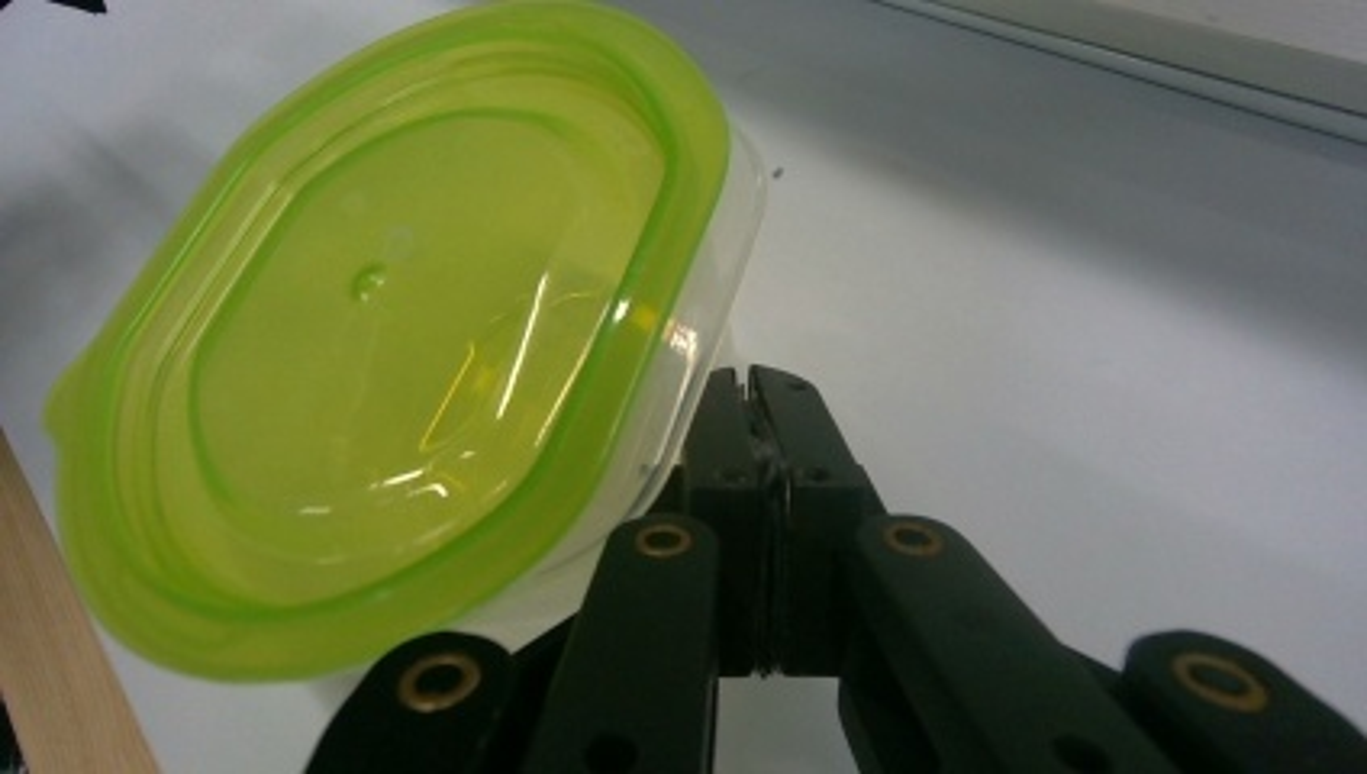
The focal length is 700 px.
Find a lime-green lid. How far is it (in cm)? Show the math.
Position in the image: (388, 324)
Opposite edges: (72, 561), (726, 119)
Size in pixels = √((726 − 72)² + (561 − 119)²) = 789 px
True size ≈ 18.2 cm
Distance = focal length × true size / size in pixels = 700 × 18.2 / 789 = 16.1 cm
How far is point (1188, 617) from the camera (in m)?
0.108
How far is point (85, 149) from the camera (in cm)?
26.1
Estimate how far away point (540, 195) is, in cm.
17.8
